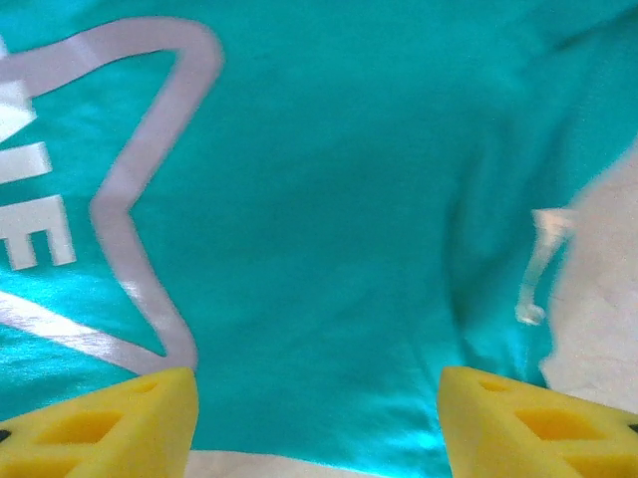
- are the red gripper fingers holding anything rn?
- The gripper fingers are yellow, not red, and there's nothing between them but the fabric below.
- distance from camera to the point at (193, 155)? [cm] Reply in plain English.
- About 13.7 centimeters from the camera.
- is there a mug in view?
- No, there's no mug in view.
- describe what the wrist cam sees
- A teal piece of fabric with a pale star-like outline and lettering print lies on a light surface, with two yellow gripper fingers at the bottom of the view.
